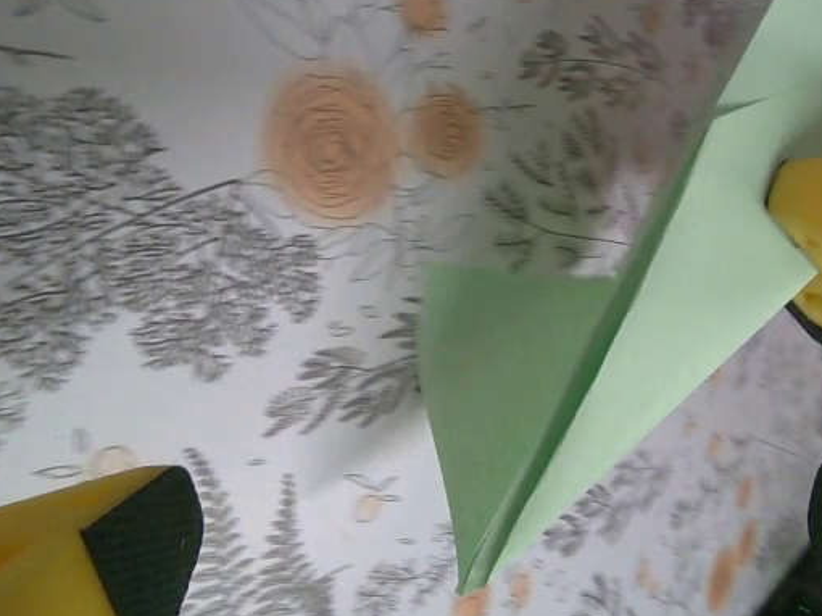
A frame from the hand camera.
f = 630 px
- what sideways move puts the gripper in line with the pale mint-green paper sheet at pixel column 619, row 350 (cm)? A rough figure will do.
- Roughly 3 centimeters right for the pale mint-green paper sheet at pixel column 619, row 350.
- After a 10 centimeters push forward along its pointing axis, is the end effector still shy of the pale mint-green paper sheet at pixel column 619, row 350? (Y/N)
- N
